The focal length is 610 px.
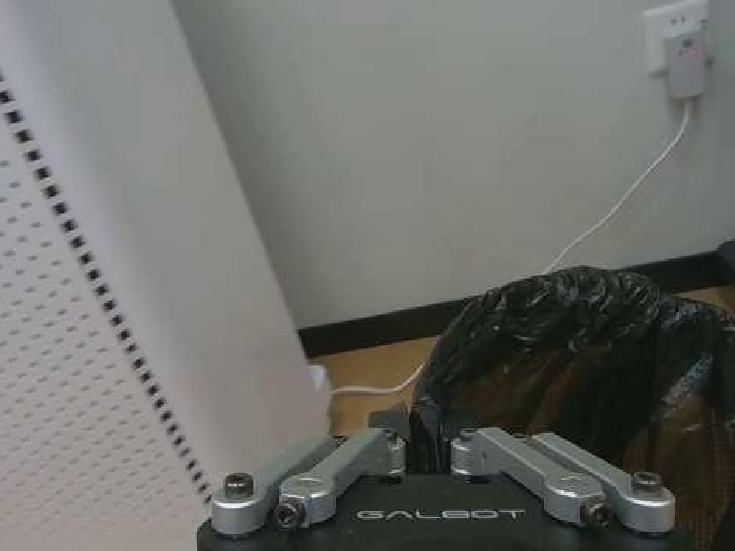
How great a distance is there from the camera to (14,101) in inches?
16.95

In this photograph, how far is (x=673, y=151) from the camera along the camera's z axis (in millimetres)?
866

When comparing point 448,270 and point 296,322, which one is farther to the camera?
point 296,322

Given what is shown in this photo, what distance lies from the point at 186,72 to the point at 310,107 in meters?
0.30

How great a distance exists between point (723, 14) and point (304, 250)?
0.69m

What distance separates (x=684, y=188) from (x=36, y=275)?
842 mm

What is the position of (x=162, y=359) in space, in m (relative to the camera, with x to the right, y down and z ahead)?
(-0.171, 0.070, 0.513)

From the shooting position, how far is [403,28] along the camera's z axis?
855mm

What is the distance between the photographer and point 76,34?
0.47 metres

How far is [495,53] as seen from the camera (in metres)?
0.85

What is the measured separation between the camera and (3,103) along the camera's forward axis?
16.91 inches

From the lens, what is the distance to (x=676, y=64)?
788mm

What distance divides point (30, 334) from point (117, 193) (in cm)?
13.8

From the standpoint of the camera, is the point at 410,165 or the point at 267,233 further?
the point at 267,233

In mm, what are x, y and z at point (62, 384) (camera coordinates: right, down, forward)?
(-256, 92, 520)

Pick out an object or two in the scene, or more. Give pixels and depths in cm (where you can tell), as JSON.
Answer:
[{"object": "white cable", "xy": [687, 112]}, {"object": "bin", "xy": [636, 368], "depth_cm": 29.4}]

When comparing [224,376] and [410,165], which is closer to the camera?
[224,376]

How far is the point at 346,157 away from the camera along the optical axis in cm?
94.9
